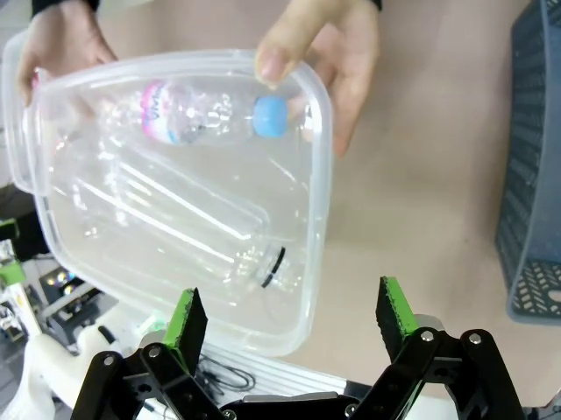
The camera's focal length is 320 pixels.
Query: What depth would a depth sensor at the camera report for pixel (455, 224)?
A) 19.9 centimetres
B) 58.4 centimetres
C) 34.1 centimetres
Result: C)
Query: Is pixel (412, 353) or pixel (263, 34) the nearer one?
A) pixel (263, 34)
B) pixel (412, 353)
Result: B)
Query: Estimate how far from the lens pixel (507, 343) is.
A) 76.1 centimetres
B) 35.7 centimetres
C) 162.3 centimetres
D) 345.9 centimetres
Result: B)
Query: How far into the scene is pixel (387, 239), counting from the camera?
A) 38.2 centimetres
B) 19.5 centimetres
Result: A)
Query: I need the actual distance from pixel (455, 224) to pixel (479, 297), not the on-screen one.
A) 11.2 centimetres
B) 5.5 centimetres
Result: A)
Query: Say how far pixel (412, 353) is from pixel (263, 34).
A) 24.1 centimetres
B) 37.6 centimetres
Result: B)
Query: Camera-to-pixel (435, 296) range?
A) 17.9 centimetres
B) 8.4 centimetres
C) 38.1 centimetres
Result: C)
